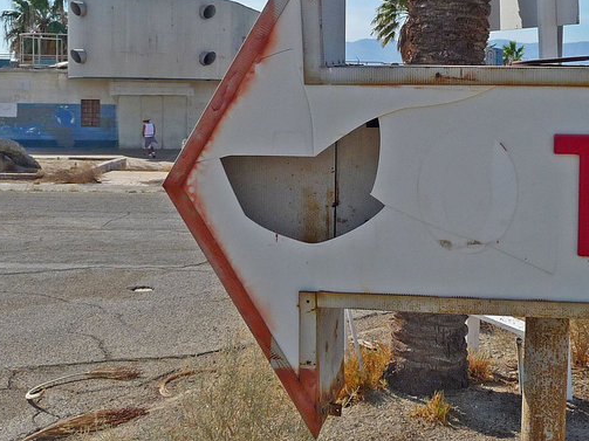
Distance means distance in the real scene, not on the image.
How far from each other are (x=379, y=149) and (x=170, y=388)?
4.90 metres

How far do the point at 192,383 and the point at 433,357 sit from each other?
6.46 feet

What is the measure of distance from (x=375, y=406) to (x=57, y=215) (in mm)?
12187

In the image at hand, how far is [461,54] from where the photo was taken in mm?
5531

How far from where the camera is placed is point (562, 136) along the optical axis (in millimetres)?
1838

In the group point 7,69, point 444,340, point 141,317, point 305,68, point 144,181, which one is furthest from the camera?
point 7,69

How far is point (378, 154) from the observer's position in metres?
2.03

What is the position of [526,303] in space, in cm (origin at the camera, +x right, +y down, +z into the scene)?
(52, 19, 190)

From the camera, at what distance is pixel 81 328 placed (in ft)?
27.9

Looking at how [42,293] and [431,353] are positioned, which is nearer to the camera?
[431,353]

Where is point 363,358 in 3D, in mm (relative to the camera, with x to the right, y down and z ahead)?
(496, 978, 6146)

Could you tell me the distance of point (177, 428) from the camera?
14.3 ft

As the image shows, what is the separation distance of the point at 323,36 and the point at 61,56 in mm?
42601

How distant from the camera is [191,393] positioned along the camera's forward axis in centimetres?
502

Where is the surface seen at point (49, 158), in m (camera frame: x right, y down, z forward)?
(-8.66, -2.24, 31.78)

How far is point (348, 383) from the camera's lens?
5.87 m

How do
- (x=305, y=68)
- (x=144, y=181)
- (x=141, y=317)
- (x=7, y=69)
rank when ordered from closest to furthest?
1. (x=305, y=68)
2. (x=141, y=317)
3. (x=144, y=181)
4. (x=7, y=69)

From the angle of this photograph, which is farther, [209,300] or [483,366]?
[209,300]

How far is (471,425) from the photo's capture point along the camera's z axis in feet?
17.0

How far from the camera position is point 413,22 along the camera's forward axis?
5700mm

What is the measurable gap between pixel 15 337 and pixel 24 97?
3026 centimetres

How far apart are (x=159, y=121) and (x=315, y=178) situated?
34.0 metres

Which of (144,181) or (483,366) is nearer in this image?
(483,366)
